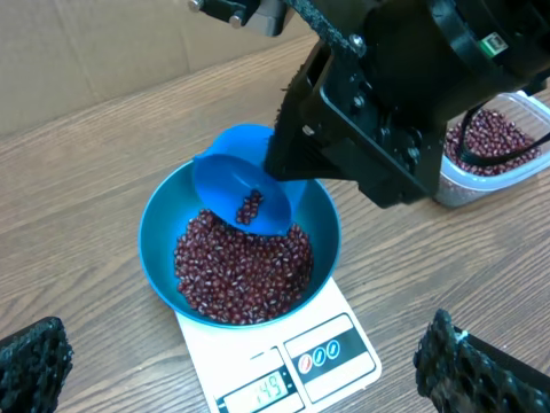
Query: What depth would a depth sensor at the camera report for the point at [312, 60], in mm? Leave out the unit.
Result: 170
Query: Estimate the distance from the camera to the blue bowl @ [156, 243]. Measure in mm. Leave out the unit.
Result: 325
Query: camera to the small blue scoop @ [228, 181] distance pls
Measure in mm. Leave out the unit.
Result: 299
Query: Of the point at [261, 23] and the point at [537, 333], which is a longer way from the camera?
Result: point at [537, 333]
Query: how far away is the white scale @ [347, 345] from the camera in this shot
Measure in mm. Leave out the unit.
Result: 343
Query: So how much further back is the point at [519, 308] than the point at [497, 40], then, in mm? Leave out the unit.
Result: 267
